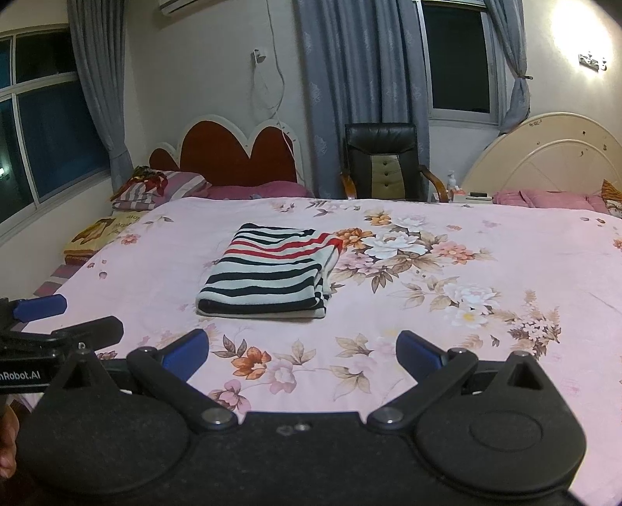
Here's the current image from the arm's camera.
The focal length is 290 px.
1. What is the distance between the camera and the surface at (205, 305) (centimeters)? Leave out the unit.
47
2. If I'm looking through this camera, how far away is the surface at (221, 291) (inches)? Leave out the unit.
19
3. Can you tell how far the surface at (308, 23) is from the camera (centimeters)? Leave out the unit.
138
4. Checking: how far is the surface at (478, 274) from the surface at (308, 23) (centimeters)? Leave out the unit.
185
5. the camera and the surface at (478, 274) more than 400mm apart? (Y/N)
Y
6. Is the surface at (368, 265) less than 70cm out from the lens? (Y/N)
Y
